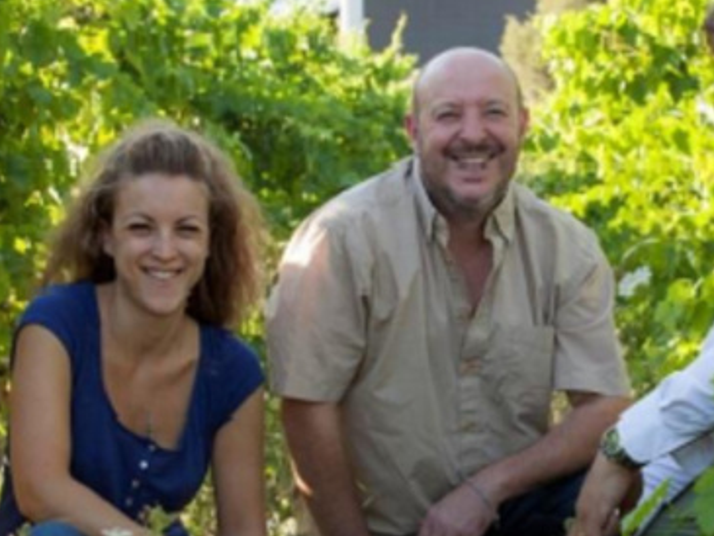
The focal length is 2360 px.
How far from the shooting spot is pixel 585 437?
4.77 meters

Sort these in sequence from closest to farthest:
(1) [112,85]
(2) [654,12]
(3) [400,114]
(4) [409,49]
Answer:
(1) [112,85] → (2) [654,12] → (3) [400,114] → (4) [409,49]

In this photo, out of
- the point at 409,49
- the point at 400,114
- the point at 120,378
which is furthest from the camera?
the point at 409,49

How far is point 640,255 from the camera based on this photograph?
6.46 metres

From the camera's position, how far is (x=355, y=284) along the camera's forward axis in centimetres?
472

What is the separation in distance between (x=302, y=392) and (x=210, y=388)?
1.37 feet

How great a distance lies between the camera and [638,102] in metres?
7.92

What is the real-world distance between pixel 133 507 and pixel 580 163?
560 centimetres

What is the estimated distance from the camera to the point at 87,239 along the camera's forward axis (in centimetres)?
435

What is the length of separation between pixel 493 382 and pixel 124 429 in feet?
3.08

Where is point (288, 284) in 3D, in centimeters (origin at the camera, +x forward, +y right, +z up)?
(474, -14, -3)

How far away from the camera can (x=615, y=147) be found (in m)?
8.21

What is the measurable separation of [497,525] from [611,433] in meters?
0.81

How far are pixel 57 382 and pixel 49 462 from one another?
15 centimetres

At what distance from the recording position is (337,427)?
468 cm

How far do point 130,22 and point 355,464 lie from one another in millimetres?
2087

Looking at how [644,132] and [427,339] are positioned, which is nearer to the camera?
[427,339]

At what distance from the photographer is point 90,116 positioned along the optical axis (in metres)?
6.38

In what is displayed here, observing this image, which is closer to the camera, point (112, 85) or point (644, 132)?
point (112, 85)

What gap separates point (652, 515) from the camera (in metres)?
4.03

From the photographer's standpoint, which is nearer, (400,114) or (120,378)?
(120,378)

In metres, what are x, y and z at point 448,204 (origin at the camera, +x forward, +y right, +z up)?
(4.77, 0.19, 0.13)

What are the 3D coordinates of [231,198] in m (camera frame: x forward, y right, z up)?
(4.39, -0.23, 0.13)
